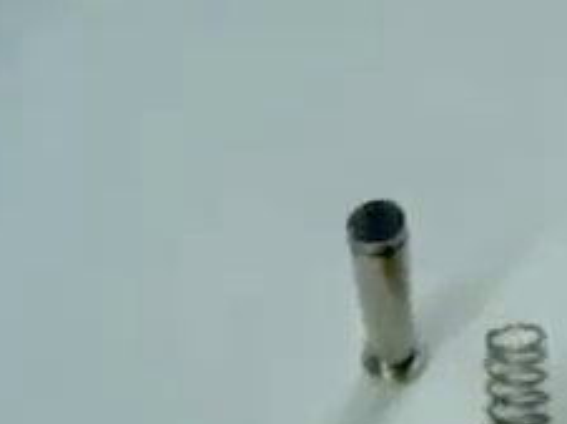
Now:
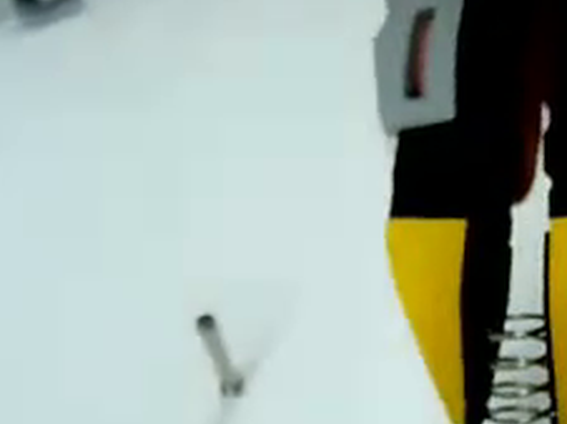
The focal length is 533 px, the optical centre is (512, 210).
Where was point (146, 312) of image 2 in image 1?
[253, 182]
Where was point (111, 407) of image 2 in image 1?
[137, 349]
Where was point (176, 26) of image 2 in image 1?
out of view
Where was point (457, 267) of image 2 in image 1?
moved
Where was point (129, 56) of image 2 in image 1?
out of view
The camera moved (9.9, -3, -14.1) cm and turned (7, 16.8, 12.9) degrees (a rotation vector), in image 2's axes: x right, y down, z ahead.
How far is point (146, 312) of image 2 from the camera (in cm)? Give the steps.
Same point in image 1: (253, 182)
Lens distortion: too large to triangulate
Depth by eye ≈ 28.2 cm
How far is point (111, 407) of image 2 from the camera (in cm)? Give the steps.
Same point in image 1: (137, 349)
Lens distortion: too large to triangulate
Depth by eye ≈ 22.5 cm
